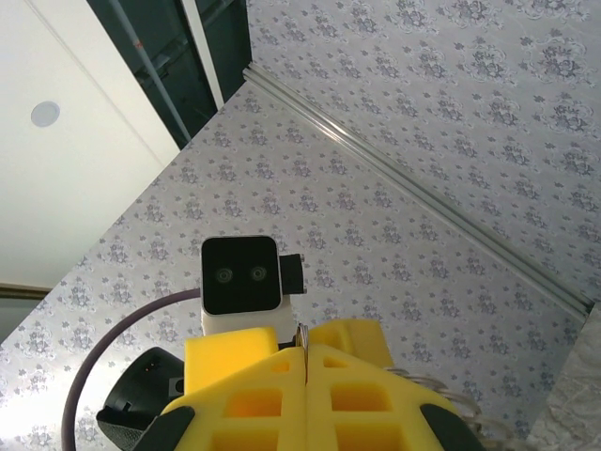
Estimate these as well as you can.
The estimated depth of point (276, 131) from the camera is 89.3 centimeters.
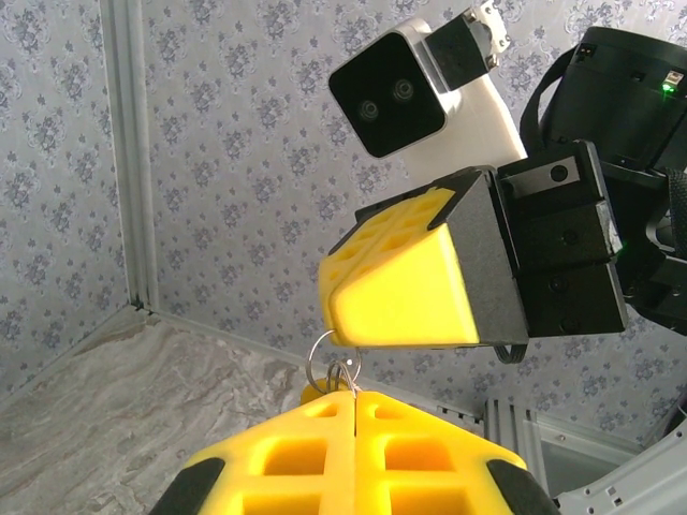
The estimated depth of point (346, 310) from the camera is 11.2 centimeters.
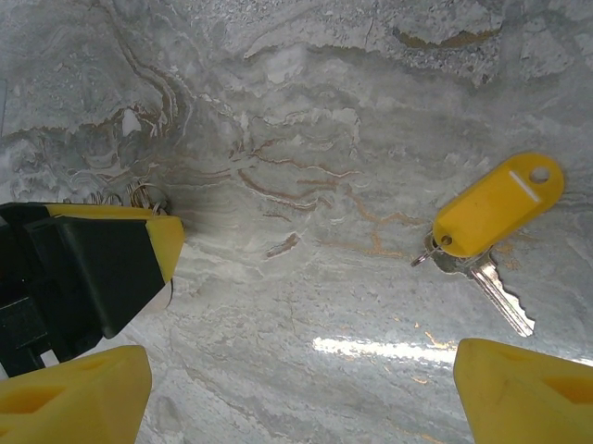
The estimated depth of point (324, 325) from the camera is 18.7 centimeters.
